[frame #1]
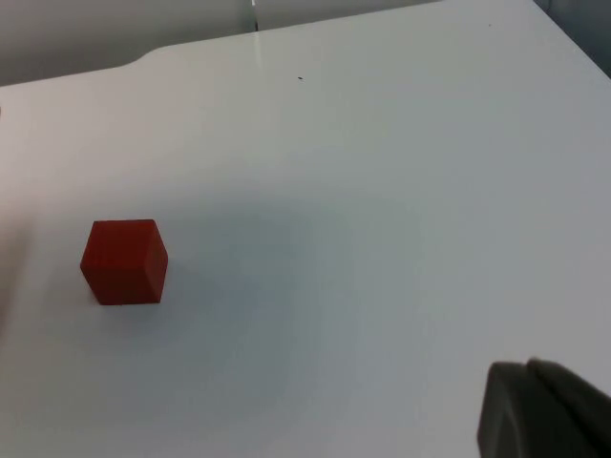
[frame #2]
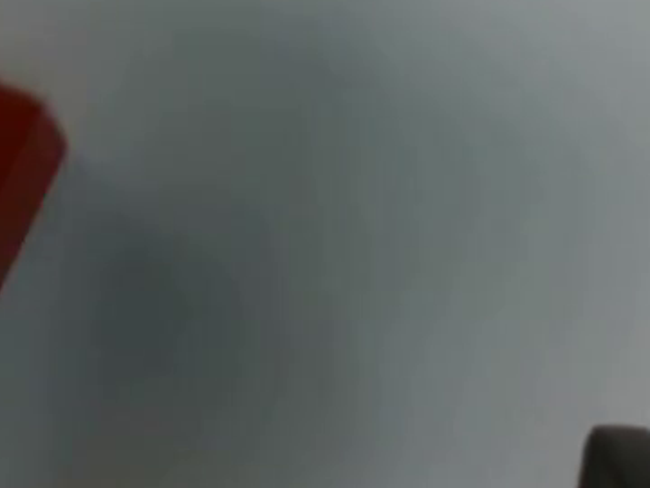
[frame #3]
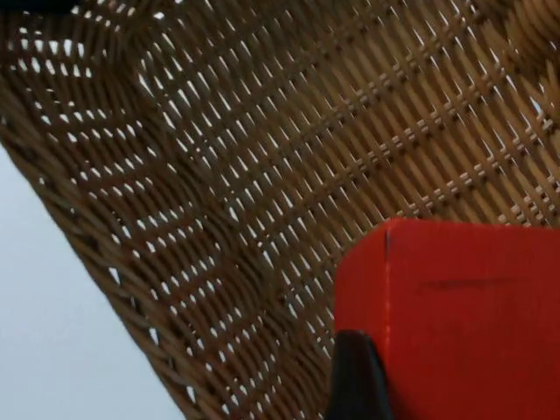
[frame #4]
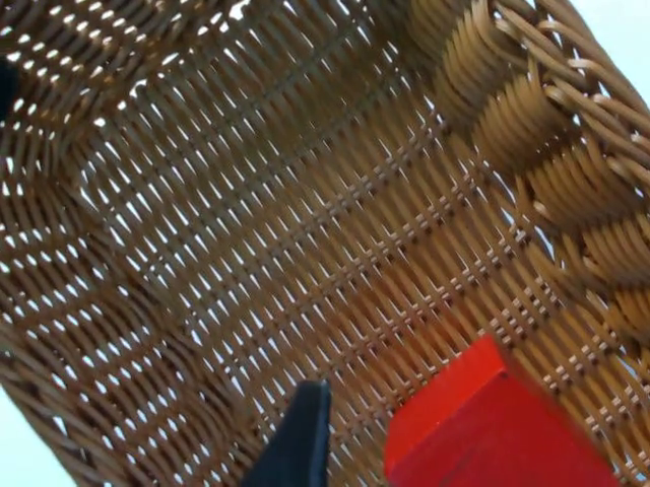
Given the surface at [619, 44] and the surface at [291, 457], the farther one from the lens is the surface at [619, 44].
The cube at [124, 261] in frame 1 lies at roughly 0.45 m from the camera.
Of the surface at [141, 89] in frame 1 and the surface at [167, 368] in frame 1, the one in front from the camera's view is the surface at [167, 368] in frame 1.
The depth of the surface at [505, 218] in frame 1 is 0.53 m.
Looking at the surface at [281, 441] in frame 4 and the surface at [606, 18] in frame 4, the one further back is the surface at [606, 18] in frame 4.
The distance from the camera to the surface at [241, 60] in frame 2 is 0.30 m.
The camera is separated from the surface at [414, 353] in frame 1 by 0.44 m.
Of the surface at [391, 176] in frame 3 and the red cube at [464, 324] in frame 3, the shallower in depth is the red cube at [464, 324] in frame 3.
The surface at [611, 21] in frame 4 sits 0.33 m from the camera.
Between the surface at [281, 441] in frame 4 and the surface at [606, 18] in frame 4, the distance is 0.32 m.
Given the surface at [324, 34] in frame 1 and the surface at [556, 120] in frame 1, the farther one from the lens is the surface at [324, 34] in frame 1.
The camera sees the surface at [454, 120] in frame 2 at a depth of 0.30 m.
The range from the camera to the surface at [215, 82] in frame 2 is 0.30 m.
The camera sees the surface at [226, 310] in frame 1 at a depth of 0.48 m.
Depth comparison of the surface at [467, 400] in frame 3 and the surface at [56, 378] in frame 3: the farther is the surface at [56, 378] in frame 3.
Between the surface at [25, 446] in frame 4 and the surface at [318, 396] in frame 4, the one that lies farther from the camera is the surface at [25, 446] in frame 4.
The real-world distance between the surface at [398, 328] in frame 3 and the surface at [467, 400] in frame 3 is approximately 0.02 m.
